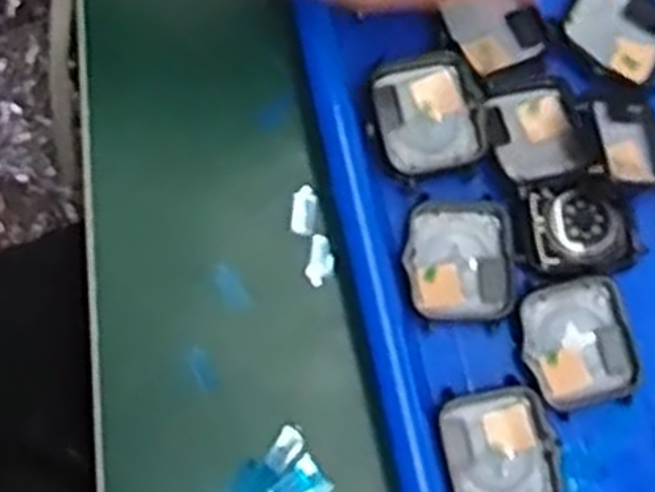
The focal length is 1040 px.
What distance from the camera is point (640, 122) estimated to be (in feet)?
1.265

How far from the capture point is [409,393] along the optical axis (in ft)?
1.192

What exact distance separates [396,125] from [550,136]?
5.8 cm

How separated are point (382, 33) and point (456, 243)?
0.081m

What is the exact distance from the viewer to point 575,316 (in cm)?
37.1

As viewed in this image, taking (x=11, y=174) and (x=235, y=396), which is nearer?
(x=235, y=396)

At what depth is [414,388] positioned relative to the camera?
364 mm

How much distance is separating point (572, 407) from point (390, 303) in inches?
2.81

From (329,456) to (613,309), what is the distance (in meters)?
0.111

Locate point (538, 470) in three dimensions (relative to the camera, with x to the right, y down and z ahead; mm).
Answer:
(72, 76, 361)

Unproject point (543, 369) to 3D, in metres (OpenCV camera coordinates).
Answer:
(0.075, 0.043, 0.370)

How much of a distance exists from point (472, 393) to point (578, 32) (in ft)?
0.458

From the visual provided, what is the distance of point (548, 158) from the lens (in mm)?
380

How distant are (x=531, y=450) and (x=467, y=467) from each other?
0.023 metres

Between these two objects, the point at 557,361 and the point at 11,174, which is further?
the point at 11,174

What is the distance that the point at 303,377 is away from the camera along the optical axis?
1.200ft

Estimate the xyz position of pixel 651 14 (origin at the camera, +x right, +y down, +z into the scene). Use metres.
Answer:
(0.123, -0.088, 0.398)

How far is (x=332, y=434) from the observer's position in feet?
1.191

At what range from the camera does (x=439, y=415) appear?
1.190 ft

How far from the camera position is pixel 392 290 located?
370 mm
